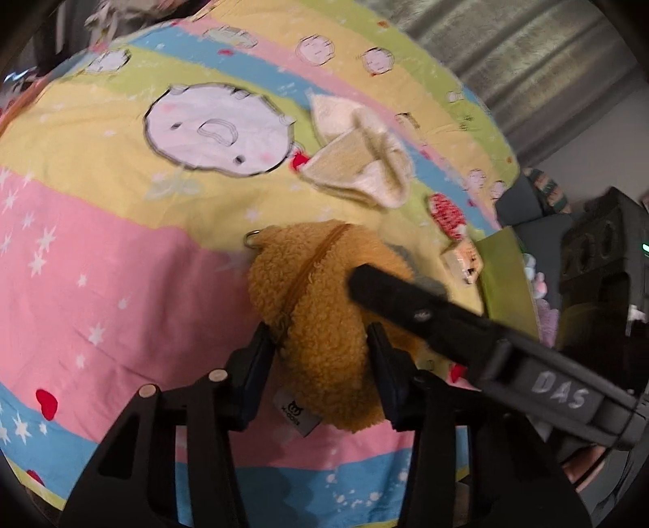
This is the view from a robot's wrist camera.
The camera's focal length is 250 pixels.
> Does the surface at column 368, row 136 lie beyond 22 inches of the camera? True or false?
False
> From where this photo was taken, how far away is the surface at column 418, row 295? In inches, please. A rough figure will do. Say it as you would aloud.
Three inches
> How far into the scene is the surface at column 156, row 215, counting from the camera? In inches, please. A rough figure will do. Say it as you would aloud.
Five inches
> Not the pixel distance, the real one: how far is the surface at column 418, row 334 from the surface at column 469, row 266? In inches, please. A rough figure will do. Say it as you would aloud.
Ten inches
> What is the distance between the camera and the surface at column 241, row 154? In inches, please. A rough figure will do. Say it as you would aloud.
Seven inches
